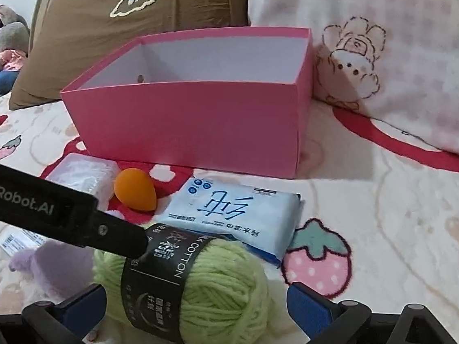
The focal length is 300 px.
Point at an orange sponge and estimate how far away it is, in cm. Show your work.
Pixel: (135, 190)
Endpoints: (135, 168), (135, 209)
Apparent span = 209 - 168 = 41 px
Real span ≈ 4.5 cm
Distance = focal length · real span / apparent span = 300 · 4.5 / 41 = 32.9 cm
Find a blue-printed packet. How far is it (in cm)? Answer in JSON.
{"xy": [261, 218], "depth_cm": 25.9}
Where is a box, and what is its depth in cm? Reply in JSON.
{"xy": [214, 98], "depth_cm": 27.8}
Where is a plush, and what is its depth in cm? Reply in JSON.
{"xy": [10, 49], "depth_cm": 90.7}
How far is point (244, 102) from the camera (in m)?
0.269
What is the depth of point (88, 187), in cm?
32.7
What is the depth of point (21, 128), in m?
0.561
